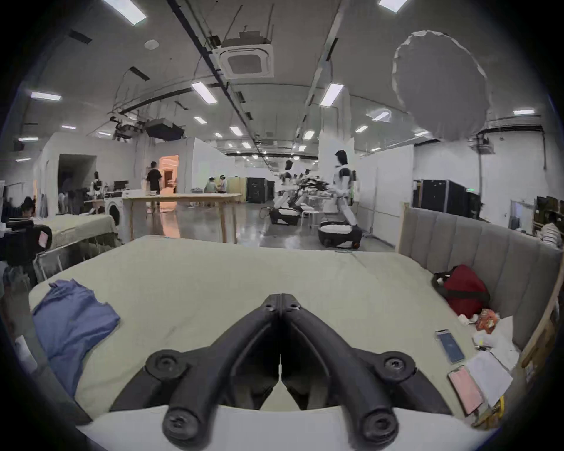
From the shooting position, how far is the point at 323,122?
518.6cm

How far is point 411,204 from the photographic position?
2.073m

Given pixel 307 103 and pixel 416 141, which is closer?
pixel 307 103

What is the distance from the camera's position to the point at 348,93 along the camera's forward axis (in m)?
4.726

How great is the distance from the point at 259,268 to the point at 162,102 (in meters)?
8.843

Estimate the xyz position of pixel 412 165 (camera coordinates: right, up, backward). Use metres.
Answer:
(2.003, 0.926, -1.948)

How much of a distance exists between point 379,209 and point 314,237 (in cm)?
141.3

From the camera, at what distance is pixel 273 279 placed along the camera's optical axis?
0.674 metres

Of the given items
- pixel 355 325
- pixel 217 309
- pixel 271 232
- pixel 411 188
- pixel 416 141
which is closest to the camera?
pixel 355 325

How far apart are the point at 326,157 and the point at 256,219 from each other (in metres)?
3.316

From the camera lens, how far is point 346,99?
4.801m

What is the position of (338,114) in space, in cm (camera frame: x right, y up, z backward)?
(206.6, 407.7, -501.3)

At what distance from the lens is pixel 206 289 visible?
1.801 feet

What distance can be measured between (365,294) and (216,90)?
7.503 metres

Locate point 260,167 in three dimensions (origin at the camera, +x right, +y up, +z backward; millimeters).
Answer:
(-1082, 2839, -7832)

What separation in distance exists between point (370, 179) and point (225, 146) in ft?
24.270

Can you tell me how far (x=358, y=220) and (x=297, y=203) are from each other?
196.6 cm

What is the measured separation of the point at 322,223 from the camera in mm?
2691

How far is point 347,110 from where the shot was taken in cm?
492.0

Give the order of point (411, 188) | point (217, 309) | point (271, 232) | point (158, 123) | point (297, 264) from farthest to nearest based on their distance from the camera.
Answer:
point (158, 123), point (271, 232), point (411, 188), point (297, 264), point (217, 309)

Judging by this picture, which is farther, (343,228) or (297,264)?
(343,228)

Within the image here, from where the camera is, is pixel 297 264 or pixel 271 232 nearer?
pixel 297 264

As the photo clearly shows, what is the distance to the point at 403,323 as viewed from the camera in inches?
14.88
